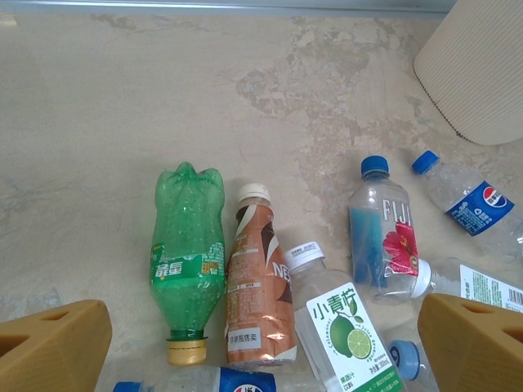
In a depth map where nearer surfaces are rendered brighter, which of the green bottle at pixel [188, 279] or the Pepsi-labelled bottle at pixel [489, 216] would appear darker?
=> the Pepsi-labelled bottle
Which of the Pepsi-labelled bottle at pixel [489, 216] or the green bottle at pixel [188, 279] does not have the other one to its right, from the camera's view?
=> the Pepsi-labelled bottle
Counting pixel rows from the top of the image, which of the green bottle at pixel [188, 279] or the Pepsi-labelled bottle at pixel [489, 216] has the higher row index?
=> the green bottle
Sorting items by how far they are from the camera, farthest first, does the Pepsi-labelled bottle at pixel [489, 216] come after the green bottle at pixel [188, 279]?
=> no
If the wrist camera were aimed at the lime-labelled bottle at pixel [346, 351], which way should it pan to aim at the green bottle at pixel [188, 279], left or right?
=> left
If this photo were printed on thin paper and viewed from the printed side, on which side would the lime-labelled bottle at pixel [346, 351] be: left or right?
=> right
